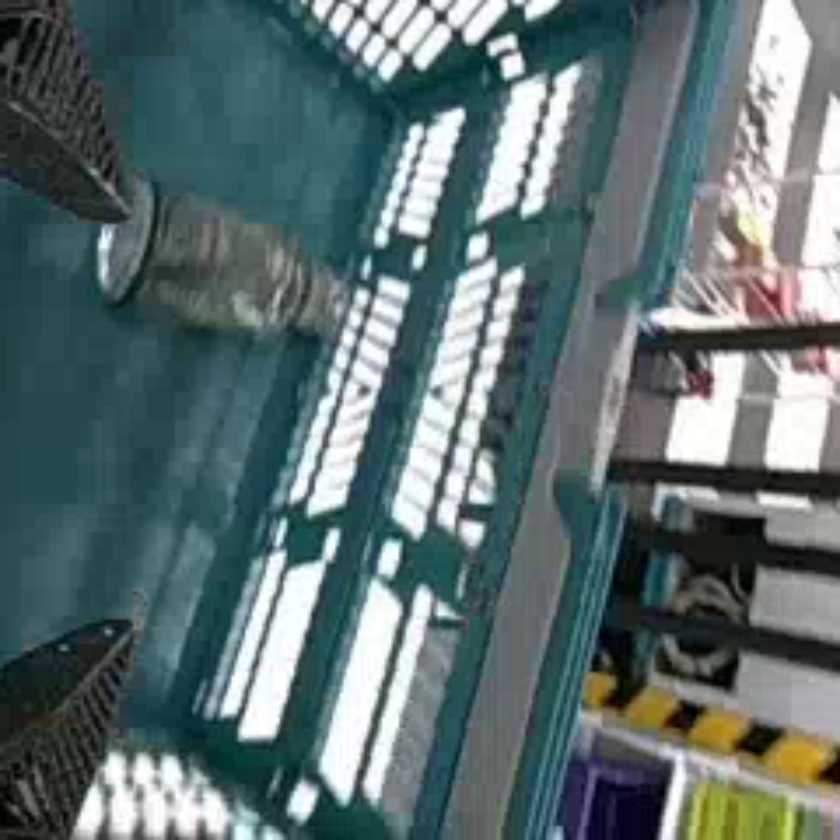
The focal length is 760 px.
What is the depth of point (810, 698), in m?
1.784
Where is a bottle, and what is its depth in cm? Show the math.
Pixel: (225, 271)
Endpoints: (102, 231), (340, 314)
Size in pixels = √((340 − 102)² + (314 − 231)²) = 252 px
True size ≈ 14.6 cm
Distance from the camera = focal length × true size / size in pixels = 760 × 14.6 / 252 = 44.0 cm
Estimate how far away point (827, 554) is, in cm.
114.3
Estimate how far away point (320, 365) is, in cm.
47.3
